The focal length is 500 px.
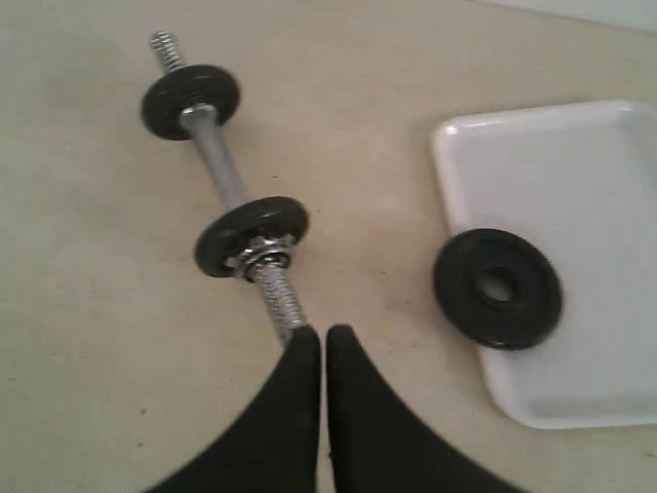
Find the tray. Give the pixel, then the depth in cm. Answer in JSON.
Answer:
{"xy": [575, 175], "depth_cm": 44.2}

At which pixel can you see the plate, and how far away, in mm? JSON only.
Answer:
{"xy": [498, 289], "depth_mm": 378}

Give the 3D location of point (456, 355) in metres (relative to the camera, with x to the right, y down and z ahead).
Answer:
(0.096, 0.098, 0.378)

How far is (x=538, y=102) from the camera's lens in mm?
487

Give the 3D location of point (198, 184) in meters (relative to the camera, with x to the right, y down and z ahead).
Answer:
(-0.122, -0.038, 0.481)

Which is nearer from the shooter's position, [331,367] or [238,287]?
[331,367]

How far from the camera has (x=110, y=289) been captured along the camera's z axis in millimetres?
437

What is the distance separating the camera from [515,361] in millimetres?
370

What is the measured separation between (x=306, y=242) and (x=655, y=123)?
0.325 meters

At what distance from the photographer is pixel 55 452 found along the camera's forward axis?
0.376 meters

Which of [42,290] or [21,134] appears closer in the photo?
[42,290]

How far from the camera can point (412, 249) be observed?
425 millimetres

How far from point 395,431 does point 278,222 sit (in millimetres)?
265

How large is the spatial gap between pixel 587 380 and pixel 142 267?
36.2 cm

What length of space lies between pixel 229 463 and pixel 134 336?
0.382 m

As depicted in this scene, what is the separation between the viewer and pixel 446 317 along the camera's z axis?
393 mm

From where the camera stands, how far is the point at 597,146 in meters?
0.454

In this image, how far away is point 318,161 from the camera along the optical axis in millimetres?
479

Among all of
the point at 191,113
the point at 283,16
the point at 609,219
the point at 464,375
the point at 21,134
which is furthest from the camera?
the point at 283,16
